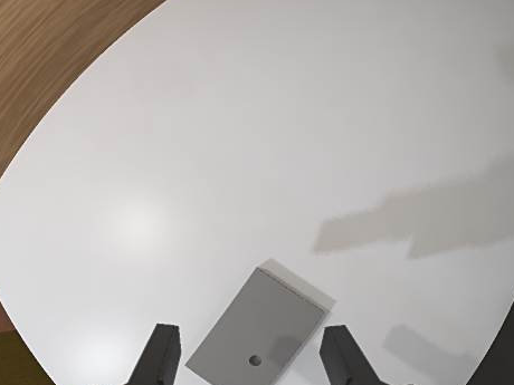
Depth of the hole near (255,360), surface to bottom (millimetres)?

approximately 6 millimetres

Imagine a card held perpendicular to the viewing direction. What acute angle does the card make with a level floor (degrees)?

approximately 15°

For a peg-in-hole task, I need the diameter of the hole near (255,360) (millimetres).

approximately 10 millimetres

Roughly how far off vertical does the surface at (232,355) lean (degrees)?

approximately 90°

